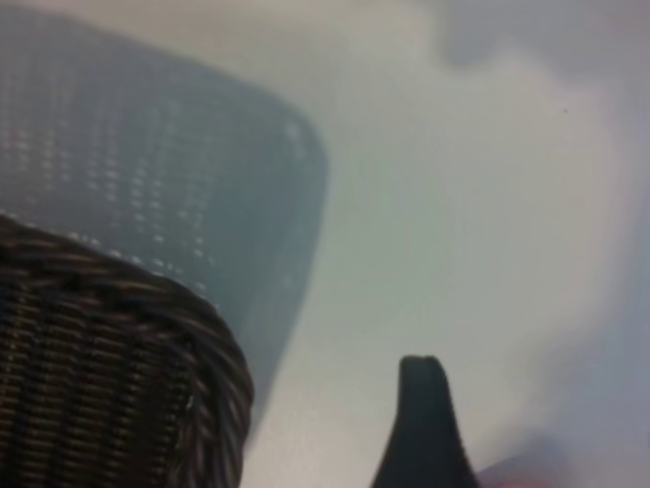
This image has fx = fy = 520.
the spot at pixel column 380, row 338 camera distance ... 256 millimeters.
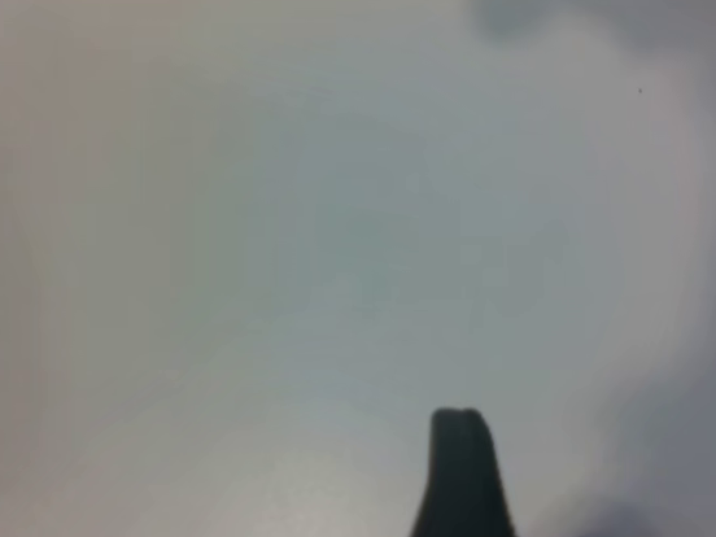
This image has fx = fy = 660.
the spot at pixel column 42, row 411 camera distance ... 266 millimeters.
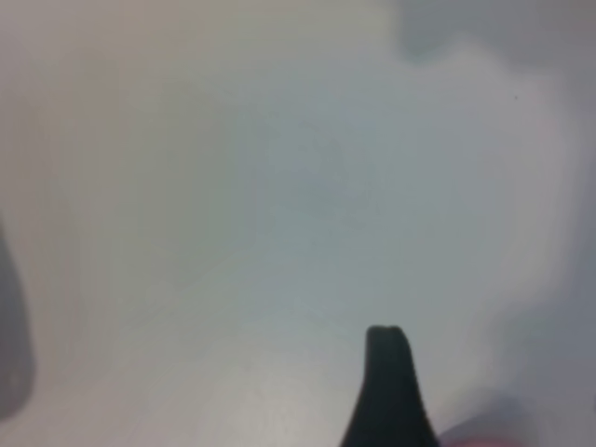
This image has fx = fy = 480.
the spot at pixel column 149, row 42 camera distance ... 256 millimeters.
